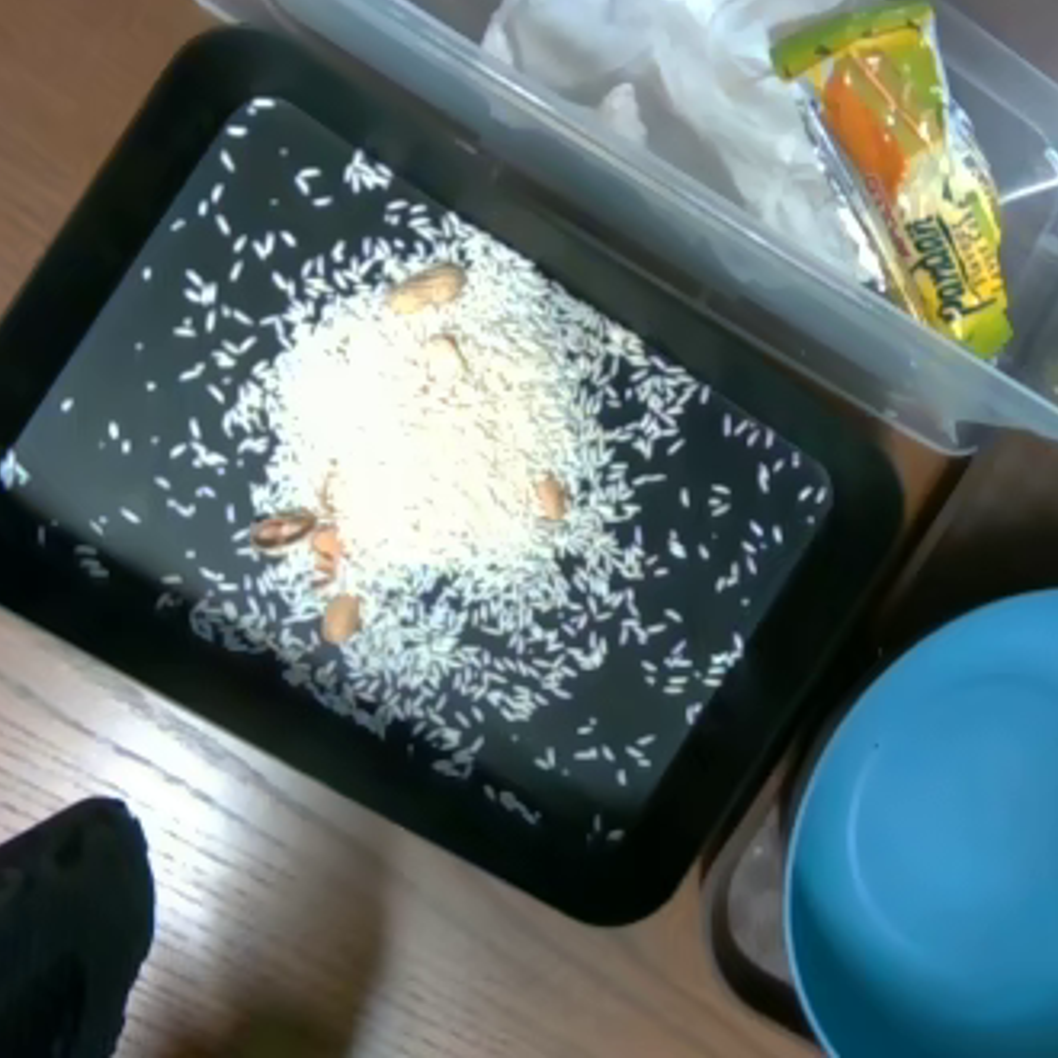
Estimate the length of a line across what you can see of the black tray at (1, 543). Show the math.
Actual span: about 29.8 cm
Edge pixels: (42, 262), (811, 686)
Span in the image = sqrt((811 - 42)^2 + (686 - 262)^2) = 878 px
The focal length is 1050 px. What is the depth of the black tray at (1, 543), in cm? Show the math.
Distance from the camera = focal length * actual span / span in the image = 1050 * 29.8 / 878 = 35.6 cm
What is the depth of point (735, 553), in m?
0.38
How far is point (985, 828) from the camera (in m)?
0.41
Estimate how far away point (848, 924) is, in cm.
39.6
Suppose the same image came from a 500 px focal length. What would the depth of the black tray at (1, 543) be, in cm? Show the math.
Distance from the camera = focal length * actual span / span in the image = 500 * 29.8 / 878 = 17.0 cm
